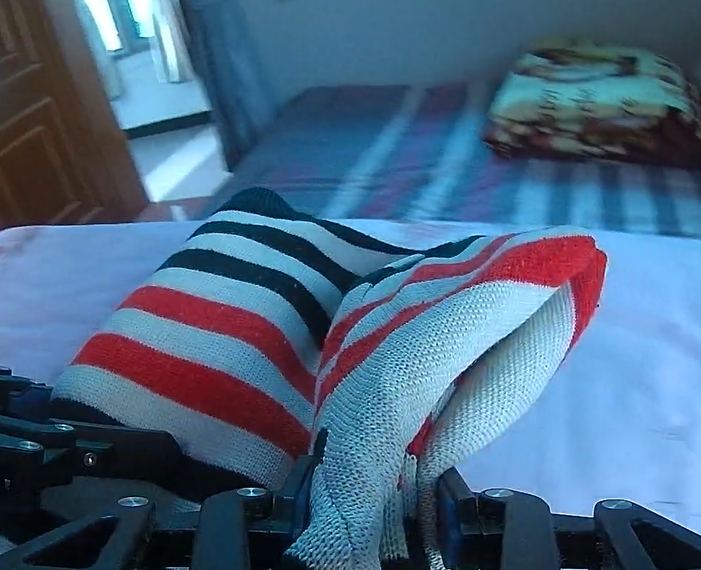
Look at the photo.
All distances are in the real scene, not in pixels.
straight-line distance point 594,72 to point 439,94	54.5 centimetres.
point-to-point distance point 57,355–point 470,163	96.1 centimetres.
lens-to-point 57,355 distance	42.3 centimetres.
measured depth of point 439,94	159.2 centimetres.
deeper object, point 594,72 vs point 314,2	Point 314,2.
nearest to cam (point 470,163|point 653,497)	Point 653,497.
